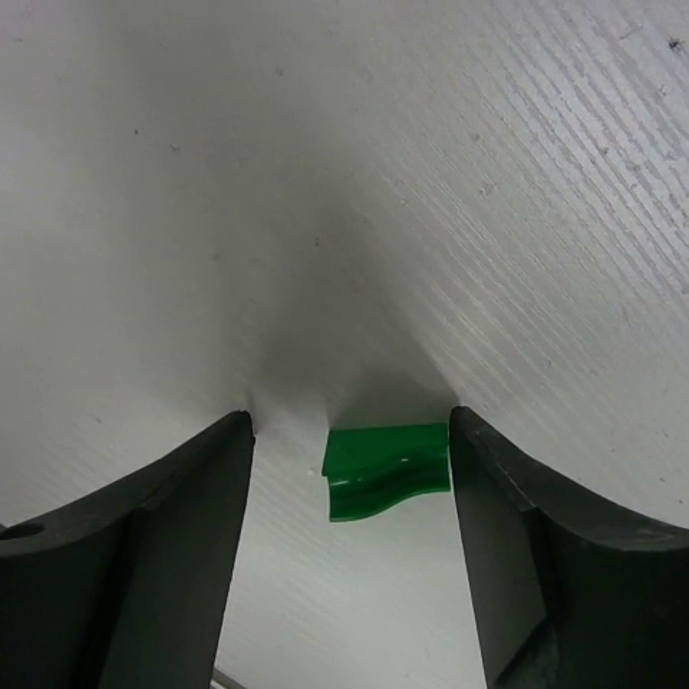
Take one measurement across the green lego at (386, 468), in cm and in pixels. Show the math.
Physical span ≈ 2.1 cm
Opposite edges: (383, 426), (389, 508)
Apparent span = sqrt((389 - 383)^2 + (508 - 426)^2) = 82 px
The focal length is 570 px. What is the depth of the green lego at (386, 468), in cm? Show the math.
Depth = focal length * physical span / apparent span = 570 * 2.1 / 82 = 14.6 cm
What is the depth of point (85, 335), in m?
0.146
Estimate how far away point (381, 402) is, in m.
0.150
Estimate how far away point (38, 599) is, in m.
0.054
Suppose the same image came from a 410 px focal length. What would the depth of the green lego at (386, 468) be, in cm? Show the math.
Depth = focal length * physical span / apparent span = 410 * 2.1 / 82 = 10.5 cm
